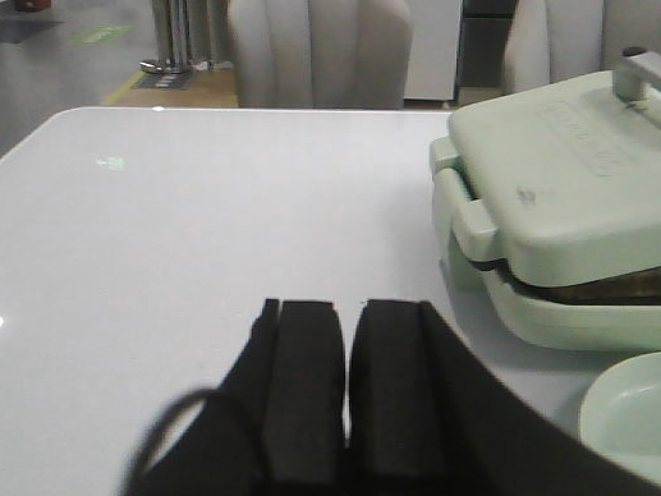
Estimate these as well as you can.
Query: Depth estimate for the surface at (110, 154), please. No need to be exact.
Result: 72 cm.
Query: The surface at (110, 154) is how far from the surface at (193, 292)? No need to be exact.
Result: It comes to 31 cm.
Query: i need the depth for the surface at (587, 212)
No need to be exact.
Result: Close to 36 cm.
Query: I need to know: is the surface at (188, 463) over 10 cm from the camera? (Y/N)
Result: N
Query: which of the surface at (393, 12) and the surface at (193, 292) does the camera see from farther away
Result: The surface at (393, 12) is the farther one.
Query: Range to the surface at (630, 416)? No need to be exact.
Result: It's about 37 cm away.
